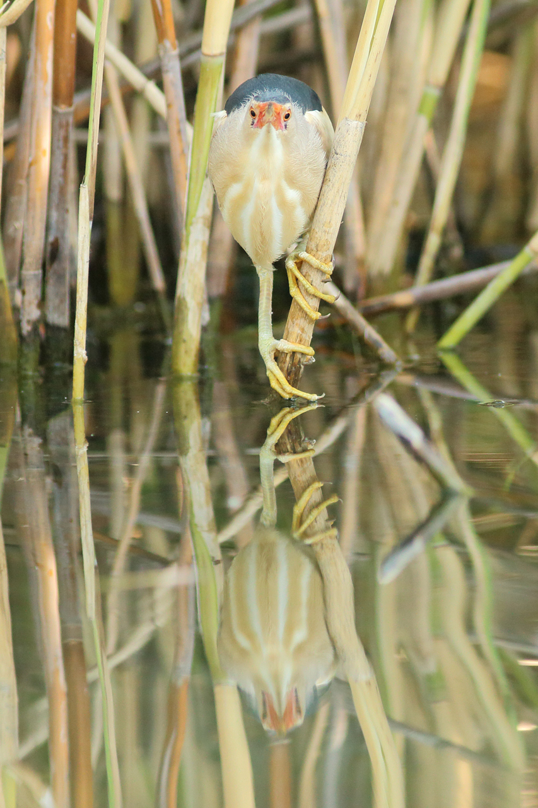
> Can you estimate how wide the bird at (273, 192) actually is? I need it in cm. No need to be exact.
7 cm
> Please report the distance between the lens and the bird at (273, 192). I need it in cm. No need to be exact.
85 cm
